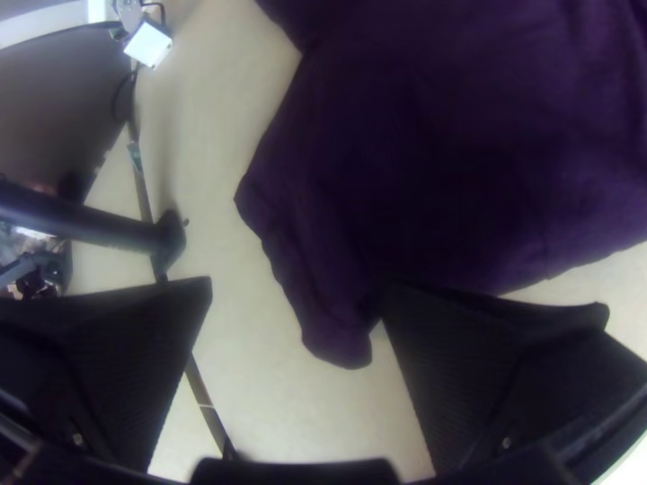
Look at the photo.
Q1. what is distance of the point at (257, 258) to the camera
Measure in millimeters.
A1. About 195mm.

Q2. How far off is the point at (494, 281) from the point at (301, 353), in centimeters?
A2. About 10.9cm.

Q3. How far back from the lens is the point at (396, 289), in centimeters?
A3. About 10.1cm.

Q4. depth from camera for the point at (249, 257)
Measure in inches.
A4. About 7.8in.

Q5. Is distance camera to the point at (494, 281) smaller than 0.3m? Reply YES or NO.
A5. YES.

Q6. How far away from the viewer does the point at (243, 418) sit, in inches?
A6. About 7.1in.

